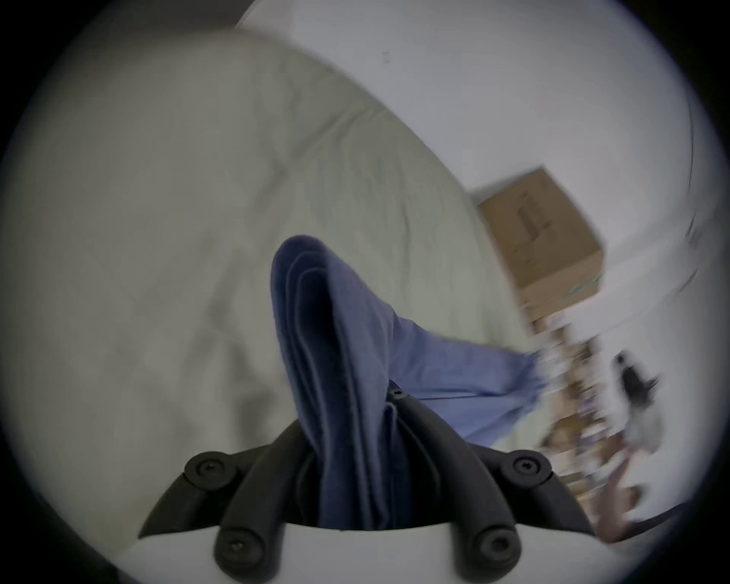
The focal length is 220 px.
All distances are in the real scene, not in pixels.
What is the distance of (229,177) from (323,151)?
0.14m

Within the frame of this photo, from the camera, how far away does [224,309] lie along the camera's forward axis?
10.9cm

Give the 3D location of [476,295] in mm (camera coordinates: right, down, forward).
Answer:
(209, 5, 372)

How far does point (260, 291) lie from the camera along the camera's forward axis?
0.415 feet

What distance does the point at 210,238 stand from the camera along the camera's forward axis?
114 millimetres

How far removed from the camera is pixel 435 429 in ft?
0.20

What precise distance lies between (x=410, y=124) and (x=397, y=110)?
0.09 m

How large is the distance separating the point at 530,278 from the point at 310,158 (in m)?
0.95

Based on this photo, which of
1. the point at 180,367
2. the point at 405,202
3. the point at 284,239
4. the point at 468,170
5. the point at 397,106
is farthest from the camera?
the point at 468,170

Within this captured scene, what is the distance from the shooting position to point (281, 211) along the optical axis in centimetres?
15.8

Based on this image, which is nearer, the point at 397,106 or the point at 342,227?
the point at 342,227

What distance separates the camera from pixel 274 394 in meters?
0.11

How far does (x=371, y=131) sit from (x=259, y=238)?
0.42 meters

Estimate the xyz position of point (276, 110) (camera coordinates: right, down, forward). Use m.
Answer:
(-0.119, -0.245, 0.205)

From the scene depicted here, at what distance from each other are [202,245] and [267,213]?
0.06 metres

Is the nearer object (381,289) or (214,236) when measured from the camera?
(214,236)

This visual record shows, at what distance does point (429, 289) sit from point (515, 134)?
1.09m

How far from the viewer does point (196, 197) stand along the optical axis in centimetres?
11.2

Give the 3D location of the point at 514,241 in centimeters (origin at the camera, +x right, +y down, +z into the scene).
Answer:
(71.7, -24.7, 86.4)

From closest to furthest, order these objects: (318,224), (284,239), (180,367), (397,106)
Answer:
1. (180,367)
2. (284,239)
3. (318,224)
4. (397,106)

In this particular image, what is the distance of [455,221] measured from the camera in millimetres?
491

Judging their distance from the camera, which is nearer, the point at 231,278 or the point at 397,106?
the point at 231,278

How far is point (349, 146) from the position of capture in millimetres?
287
